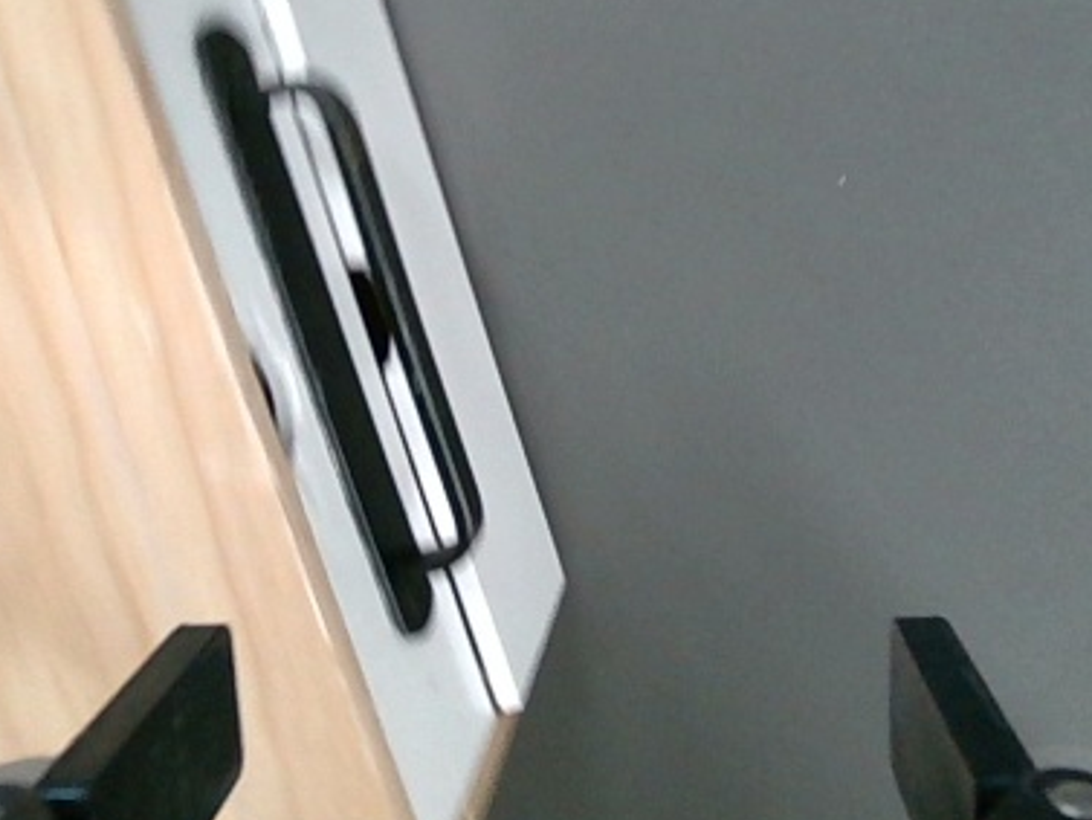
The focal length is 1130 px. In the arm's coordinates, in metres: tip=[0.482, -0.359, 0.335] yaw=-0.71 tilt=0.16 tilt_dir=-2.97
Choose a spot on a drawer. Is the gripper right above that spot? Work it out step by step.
Drawer: at (401, 317)
Spot straight below the gripper: (691, 250)
Error right in the picture ~ -0.081 m
Error up in the picture ~ 0.010 m (measured in the arm's xy plane; from this camera angle, the point appears below the landing spot)
Picture right, in the arm's axes = (cos(yaw), sin(yaw)) = (cos(-0.71), sin(-0.71)) = (0.758, -0.652)
Picture up, in the arm's axes = (-sin(yaw), cos(yaw)) = (0.652, 0.758)
Move = error right * picture right + error up * picture up = -0.081 * (0.758, -0.652) + 0.010 * (0.652, 0.758) = (-0.055, 0.060) m
Goal = tip + move = (0.482, -0.359) + (-0.055, 0.060) = (0.427, -0.299) m
Distance to move = sqrt((-0.055)**2 + 0.060**2) = 0.081 m
Lined up (within 0.02 m)? 0.081 >= 0.02, so no
